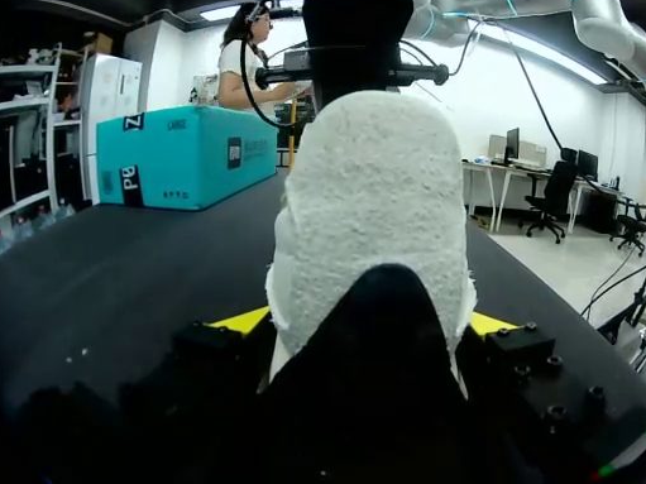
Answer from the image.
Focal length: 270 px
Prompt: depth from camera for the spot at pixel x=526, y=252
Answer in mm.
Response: 1991 mm

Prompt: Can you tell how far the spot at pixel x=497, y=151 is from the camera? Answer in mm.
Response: 2657 mm

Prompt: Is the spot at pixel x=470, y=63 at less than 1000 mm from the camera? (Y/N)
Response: N

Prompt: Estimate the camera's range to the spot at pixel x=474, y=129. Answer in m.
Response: 2.689 m

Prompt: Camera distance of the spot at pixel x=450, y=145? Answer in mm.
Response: 68 mm

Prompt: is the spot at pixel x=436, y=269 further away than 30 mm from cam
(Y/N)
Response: Y

